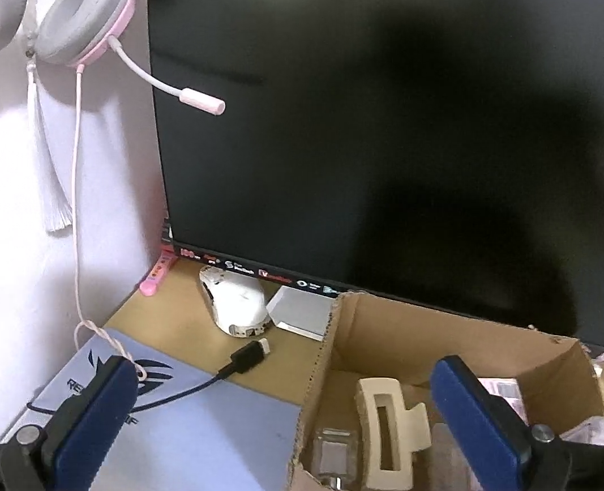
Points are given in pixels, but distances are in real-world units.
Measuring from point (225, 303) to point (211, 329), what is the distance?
35 millimetres

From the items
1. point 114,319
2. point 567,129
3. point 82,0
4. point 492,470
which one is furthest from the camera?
point 114,319

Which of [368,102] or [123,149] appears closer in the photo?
[368,102]

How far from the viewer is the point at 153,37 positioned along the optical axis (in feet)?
0.636

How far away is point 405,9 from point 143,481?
36.6 cm

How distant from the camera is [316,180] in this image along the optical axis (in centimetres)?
23.3

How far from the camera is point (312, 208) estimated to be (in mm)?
248

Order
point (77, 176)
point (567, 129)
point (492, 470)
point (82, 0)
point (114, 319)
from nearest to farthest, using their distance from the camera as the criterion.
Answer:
point (492, 470)
point (567, 129)
point (82, 0)
point (77, 176)
point (114, 319)

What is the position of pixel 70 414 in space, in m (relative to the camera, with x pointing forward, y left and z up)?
(0.064, 0.056, -0.040)

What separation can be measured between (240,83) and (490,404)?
0.698 feet

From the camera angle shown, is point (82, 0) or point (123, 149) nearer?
point (82, 0)

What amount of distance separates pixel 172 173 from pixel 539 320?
329mm

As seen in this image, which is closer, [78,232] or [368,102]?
[368,102]

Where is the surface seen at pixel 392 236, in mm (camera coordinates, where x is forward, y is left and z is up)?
(242, -64, 7)

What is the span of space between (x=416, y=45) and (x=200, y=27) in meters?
0.132

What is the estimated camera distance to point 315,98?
0.199 meters

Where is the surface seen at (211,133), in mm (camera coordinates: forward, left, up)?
(231, 63, 79)

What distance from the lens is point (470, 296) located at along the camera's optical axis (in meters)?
0.252

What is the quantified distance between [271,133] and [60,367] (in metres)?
0.341

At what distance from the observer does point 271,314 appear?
0.362 meters

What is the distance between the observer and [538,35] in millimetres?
133

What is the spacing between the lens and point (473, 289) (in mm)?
247

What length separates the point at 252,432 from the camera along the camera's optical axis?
265mm
